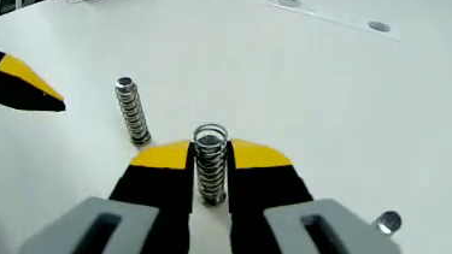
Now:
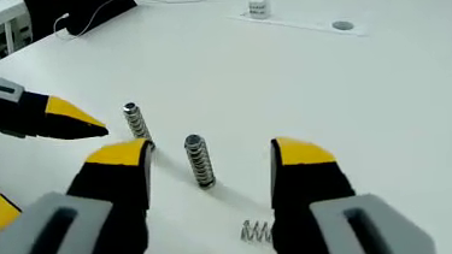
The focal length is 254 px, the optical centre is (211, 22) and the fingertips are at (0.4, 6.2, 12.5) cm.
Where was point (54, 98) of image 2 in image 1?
[12, 57]
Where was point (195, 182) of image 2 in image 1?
[198, 193]
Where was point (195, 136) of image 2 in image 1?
[210, 136]
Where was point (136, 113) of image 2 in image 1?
[132, 93]
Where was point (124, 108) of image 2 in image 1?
[117, 84]
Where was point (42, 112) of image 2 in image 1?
out of view
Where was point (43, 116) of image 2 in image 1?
out of view
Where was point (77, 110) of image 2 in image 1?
[33, 74]
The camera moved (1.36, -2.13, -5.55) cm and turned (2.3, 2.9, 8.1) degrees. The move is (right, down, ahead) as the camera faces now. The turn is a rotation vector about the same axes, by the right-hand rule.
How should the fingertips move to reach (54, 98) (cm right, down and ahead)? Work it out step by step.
Same point in image 1: (12, 57)
Lens distortion: large, but it has little effect on this depth
With the camera's turn undone = (12, 57) rotated by (-2.3, -2.9, -8.1) degrees = (-3, 99)
Disparity in x = -3 - 54 = -57 px
Pixels from centre = -3 - 211 = -214 px
Depth = (focal length * move right - pixels from centre * move ahead) / disparity = (254 * 1.36 - (-214) * (-5.55)) / (-57) = (345.44 - 1187.7) / (-57) = -842.26 / (-57) = 14.8 cm
Right of the camera ≈ -11.0 cm
Down from the camera ≈ 5.4 cm
Offset = (right, down, depth) - fingertips = (-11.0, 5.4, 14.8) - (0.4, 6.2, 12.5) = (-11.4, -0.8, 2.3) cm
Would closing now pinch that exact spot? no
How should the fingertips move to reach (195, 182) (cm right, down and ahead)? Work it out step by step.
Same point in image 1: (198, 193)
Lens distortion: large, but it has little effect on this depth
With the camera's turn undone = (198, 193) rotated by (-2.3, -2.9, -8.1) degrees = (210, 210)
Disparity in y = 210 - 182 = 28 px
Pixels from centre = 210 - 22 = 188 px
Depth = (focal length * move down - pixels from centre * move ahead) / disparity = (254 * (-2.13) - 188 * (-5.55)) / 28 = (-541.02 - (-1043.4)) / 28 = 502.38 / 28 = 17.9 cm
Right of the camera ≈ -1.3 cm
Down from the camera ≈ 13.3 cm
Offset = (right, down, depth) - fingertips = (-1.3, 13.3, 17.9) - (0.4, 6.2, 12.5) = (-1.7, 7.1, 5.4) cm
Would closing now pinch that exact spot? no
